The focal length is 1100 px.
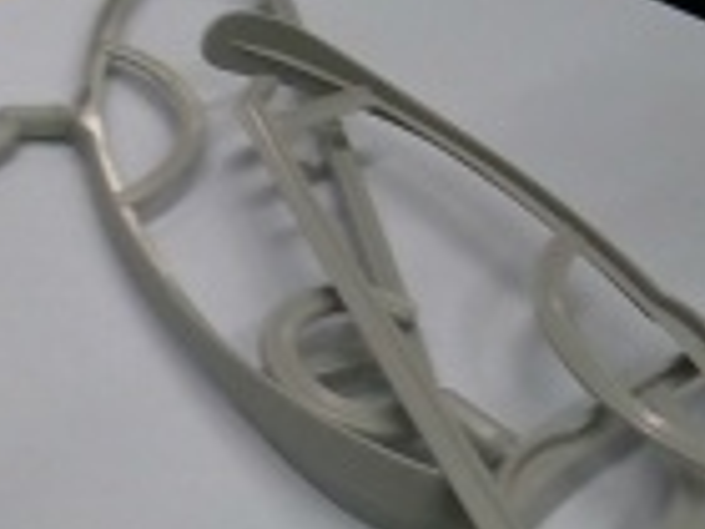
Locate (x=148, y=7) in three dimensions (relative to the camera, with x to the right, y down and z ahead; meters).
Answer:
(-0.097, -0.120, 0.514)

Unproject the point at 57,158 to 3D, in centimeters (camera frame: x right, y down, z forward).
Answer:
(-11.2, -4.0, 40.9)

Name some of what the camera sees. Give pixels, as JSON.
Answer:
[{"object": "hangers", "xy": [440, 435]}]

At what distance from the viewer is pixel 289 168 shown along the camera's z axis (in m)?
0.406

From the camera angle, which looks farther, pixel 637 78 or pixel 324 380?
pixel 637 78

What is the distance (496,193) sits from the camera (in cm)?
43.6

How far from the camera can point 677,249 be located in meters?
0.427

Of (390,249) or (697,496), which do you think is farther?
(390,249)

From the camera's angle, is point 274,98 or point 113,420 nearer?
point 113,420

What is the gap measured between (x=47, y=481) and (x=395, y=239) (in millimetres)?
165

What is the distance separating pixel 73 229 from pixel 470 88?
0.670ft

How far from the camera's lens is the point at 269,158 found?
0.416 meters

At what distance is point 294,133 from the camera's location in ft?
1.423

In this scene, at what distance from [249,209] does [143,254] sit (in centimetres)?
5.6

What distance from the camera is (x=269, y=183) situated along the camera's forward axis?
416 millimetres

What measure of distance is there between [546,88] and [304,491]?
271 mm

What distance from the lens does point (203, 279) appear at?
366mm

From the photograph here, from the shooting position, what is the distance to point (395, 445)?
31.1 cm
